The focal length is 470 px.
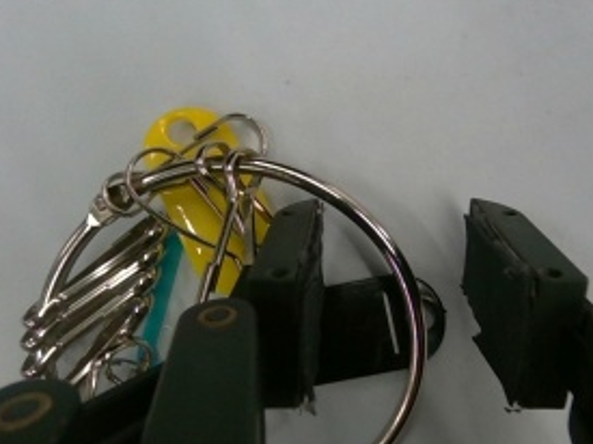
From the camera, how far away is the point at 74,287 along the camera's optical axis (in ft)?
0.37

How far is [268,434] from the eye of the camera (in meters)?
0.12

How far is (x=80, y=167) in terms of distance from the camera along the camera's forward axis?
0.13 m

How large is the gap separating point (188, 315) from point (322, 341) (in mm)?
48

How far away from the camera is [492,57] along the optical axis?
0.362 ft

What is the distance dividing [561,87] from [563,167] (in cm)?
2.0

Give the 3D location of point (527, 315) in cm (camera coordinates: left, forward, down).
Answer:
(-3.4, 6.6, 1.4)

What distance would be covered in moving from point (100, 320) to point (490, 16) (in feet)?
0.39

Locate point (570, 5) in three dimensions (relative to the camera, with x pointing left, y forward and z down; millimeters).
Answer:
(-68, 107, -54)

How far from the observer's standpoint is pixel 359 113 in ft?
0.38

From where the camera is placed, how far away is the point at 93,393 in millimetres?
117

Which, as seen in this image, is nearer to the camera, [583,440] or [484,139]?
[583,440]

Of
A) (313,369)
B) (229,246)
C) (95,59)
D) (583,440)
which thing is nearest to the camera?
(583,440)

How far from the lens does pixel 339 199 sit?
0.320ft

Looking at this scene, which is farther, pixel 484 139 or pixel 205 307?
pixel 484 139

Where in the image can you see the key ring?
[374,276]

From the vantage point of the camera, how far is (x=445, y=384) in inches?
4.34

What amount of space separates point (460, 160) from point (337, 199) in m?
0.04
